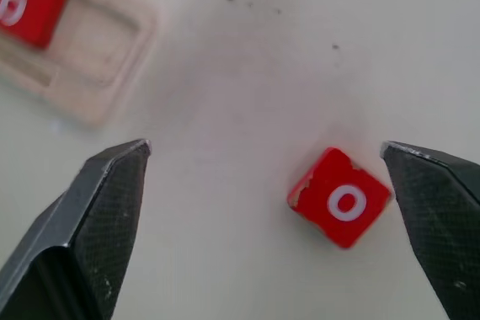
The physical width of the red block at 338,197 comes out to 32 millimeters.
